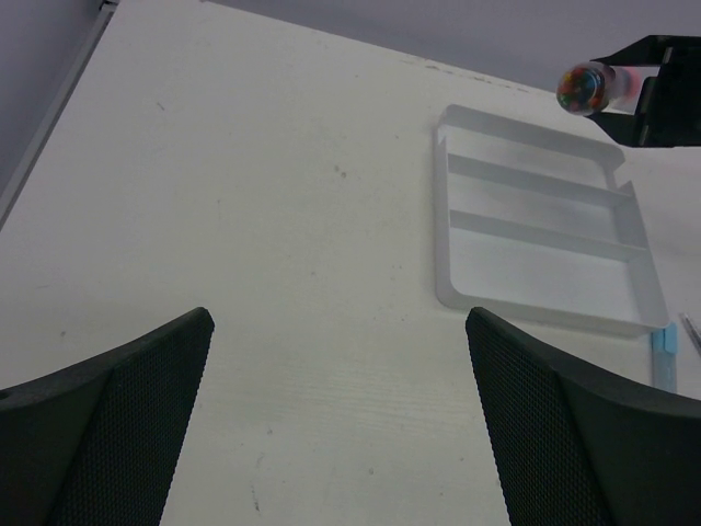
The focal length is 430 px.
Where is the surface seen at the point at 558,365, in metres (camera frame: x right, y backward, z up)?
(0.044, -0.093, -0.022)

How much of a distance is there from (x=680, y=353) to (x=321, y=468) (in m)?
0.439

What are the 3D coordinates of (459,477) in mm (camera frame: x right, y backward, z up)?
(91, -379, -188)

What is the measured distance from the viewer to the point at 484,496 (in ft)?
1.236

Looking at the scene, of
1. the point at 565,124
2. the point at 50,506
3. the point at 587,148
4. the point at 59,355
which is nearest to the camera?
the point at 50,506

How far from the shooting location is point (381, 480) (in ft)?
1.193

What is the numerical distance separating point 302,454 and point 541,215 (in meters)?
0.398

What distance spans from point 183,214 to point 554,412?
1.346ft

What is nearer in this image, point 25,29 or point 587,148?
point 25,29

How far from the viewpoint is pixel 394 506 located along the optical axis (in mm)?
357

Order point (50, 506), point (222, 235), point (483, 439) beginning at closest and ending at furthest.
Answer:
point (50, 506)
point (483, 439)
point (222, 235)

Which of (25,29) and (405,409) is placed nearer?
(405,409)

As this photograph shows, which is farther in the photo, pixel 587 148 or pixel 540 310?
pixel 587 148

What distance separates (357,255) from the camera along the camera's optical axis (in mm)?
453

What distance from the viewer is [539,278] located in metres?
0.493

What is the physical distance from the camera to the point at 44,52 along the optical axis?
470 mm

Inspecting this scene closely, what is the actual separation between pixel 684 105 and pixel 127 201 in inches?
20.29

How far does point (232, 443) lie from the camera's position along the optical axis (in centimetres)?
35.0

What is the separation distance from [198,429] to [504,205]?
41.7cm

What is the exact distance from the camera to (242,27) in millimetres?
562

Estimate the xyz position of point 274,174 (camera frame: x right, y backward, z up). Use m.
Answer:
(-0.092, -0.472, 0.101)

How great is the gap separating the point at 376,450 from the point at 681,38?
0.439 metres

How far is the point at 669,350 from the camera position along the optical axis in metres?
0.478
